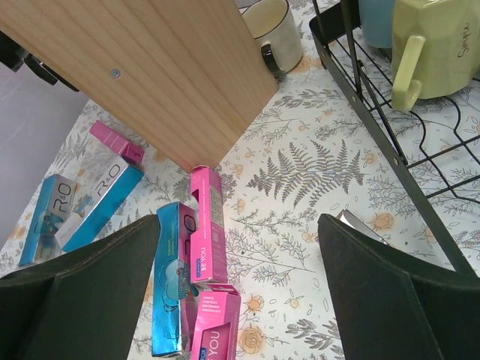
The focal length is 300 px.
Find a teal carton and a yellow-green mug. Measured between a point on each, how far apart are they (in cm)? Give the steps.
Teal carton: pixel (122, 176), depth ≈ 51.2 cm
Yellow-green mug: pixel (436, 59), depth ≈ 28.1 cm
Difference across the image ≈ 40.9 cm
Depth difference = 51.2 - 28.1 = 23.1 cm
Distance = sqrt(difference across the image^2 + depth difference^2) = sqrt(40.9^2 + 23.1^2) = 47.0 cm
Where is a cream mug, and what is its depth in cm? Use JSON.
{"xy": [268, 18], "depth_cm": 43.4}
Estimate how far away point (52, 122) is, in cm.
77.0
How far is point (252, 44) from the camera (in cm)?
40.2
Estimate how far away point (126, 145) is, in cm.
54.5
